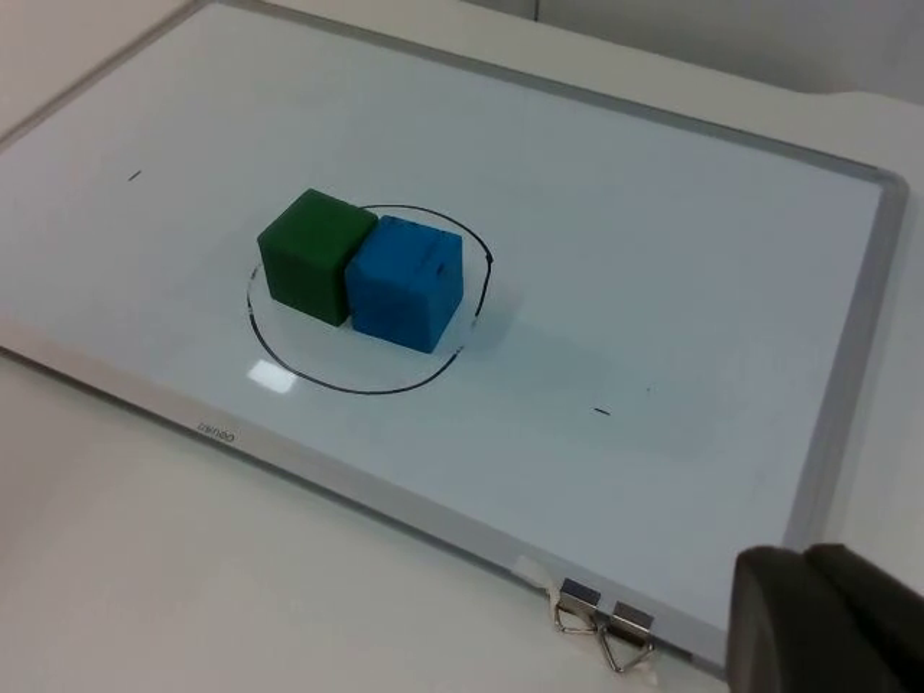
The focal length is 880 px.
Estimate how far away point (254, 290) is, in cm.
52.9
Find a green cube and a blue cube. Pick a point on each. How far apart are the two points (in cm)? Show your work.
Green cube: at (315, 253), depth ≈ 47.7 cm
Blue cube: at (409, 283), depth ≈ 46.2 cm
Offset in the image plane ≈ 5.5 cm
Depth offset = 47.7 − 46.2 = 1.5 cm
Straight-line distance = √(offset in the image plane² + depth offset²) = √(5.5² + 1.5²) = 5.7 cm
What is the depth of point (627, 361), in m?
0.496
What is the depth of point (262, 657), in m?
0.390
